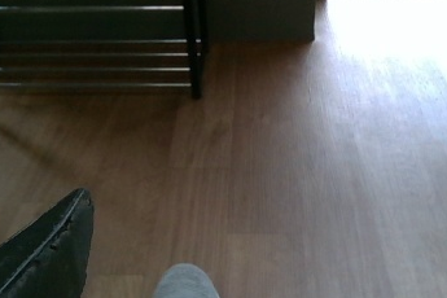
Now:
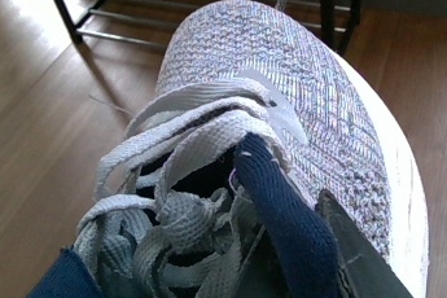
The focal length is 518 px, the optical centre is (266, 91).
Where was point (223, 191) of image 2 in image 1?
moved
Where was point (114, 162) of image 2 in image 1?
moved
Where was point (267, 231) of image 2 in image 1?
on the gripper
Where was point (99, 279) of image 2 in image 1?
on the gripper
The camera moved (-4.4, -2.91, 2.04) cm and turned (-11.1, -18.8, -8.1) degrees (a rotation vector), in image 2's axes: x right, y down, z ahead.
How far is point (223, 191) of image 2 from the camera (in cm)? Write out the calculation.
Match in image 1: it moved, so can't triangulate
Estimated depth ≈ 11.6 cm
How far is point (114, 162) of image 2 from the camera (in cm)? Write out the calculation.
Match in image 1: it moved, so can't triangulate
Estimated depth ≈ 12.0 cm
